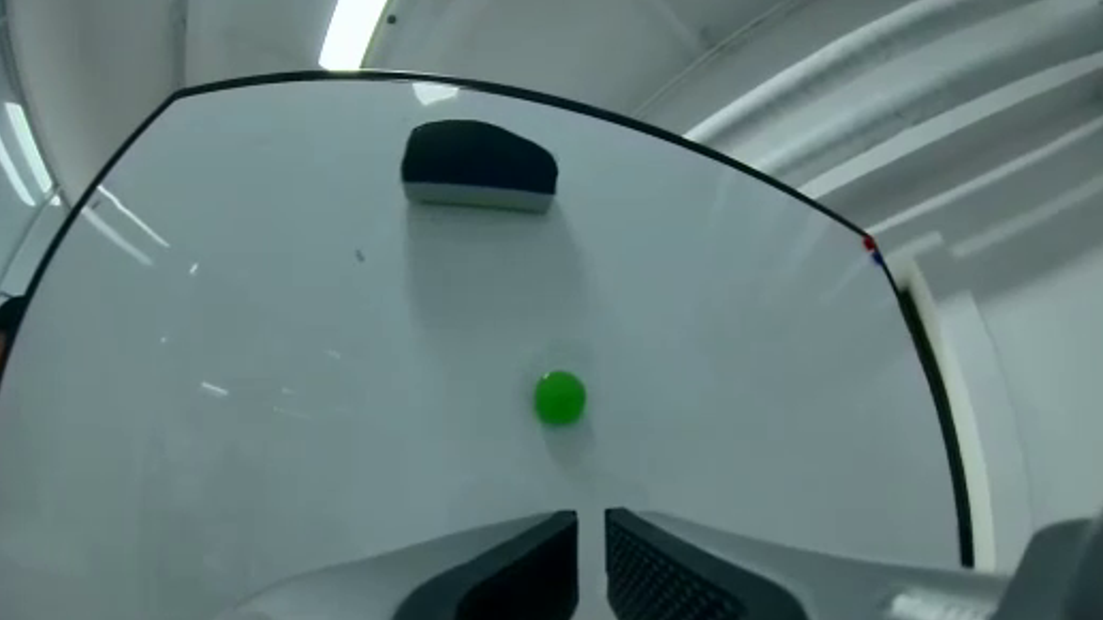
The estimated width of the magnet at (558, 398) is 0.030 meters.
